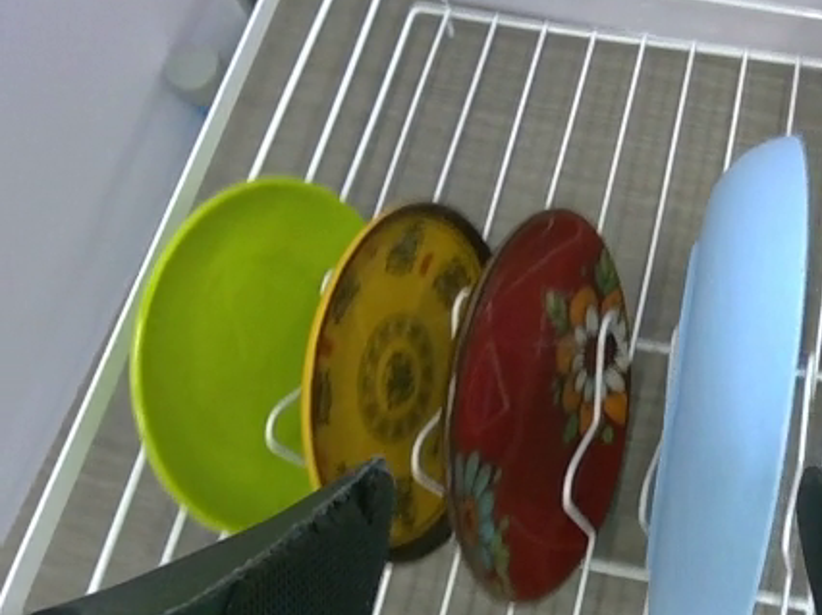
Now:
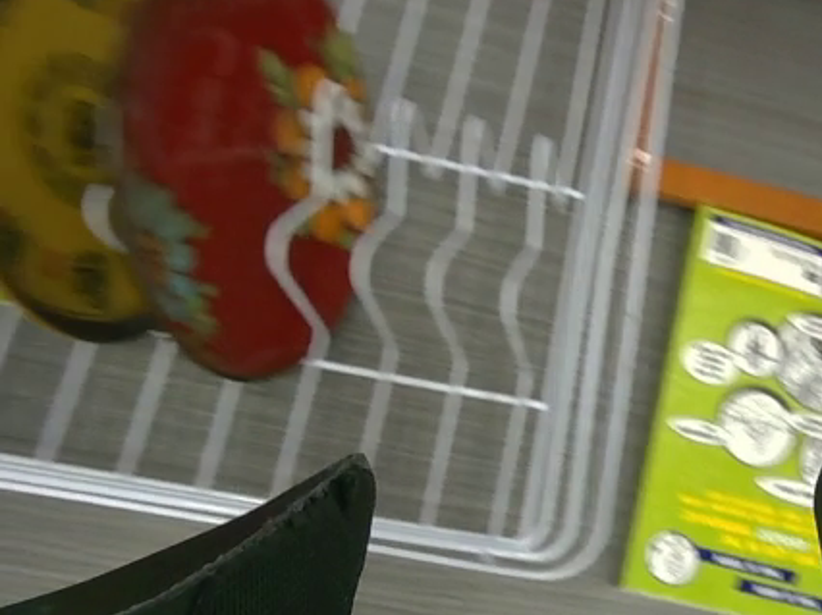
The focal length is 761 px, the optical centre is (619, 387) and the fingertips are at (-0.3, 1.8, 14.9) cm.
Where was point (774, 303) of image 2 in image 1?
out of view
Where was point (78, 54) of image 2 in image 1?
[399, 315]
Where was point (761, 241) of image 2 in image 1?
out of view
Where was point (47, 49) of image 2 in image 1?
[378, 319]
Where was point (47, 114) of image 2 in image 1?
[377, 371]
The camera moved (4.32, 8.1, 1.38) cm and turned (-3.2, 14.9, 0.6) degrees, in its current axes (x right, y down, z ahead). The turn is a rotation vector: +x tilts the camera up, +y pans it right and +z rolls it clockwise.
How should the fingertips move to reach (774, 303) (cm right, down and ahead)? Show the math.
In image 1: out of view, so can't triangulate
Estimated depth ≈ 38.0 cm
Right of the camera = (x - centre x) * depth / focal length = (774 - 619) * 38.0 / 761 = 7.7 cm
Down from the camera = (y - centre y) * depth / focal length = (303 - 387) * 38.0 / 761 = -4.2 cm
Offset = (right, down, depth) - fingertips = (7.7, -4.2, 38.0) - (-0.3, 1.8, 14.9) = (8.0, -6.0, 23.1) cm
Would the fingertips close on that exact spot? no
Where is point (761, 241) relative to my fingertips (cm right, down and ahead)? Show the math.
In image 1: out of view, so can't triangulate
Estimated depth ≈ 38.8 cm
Right of the camera = (x - centre x) * depth / focal length = (761 - 619) * 38.8 / 761 = 7.2 cm
Down from the camera = (y - centre y) * depth / focal length = (241 - 387) * 38.8 / 761 = -7.4 cm
Offset = (right, down, depth) - fingertips = (7.2, -7.4, 38.8) - (-0.3, 1.8, 14.9) = (7.5, -9.2, 23.9) cm
Would the fingertips close on that exact spot? no
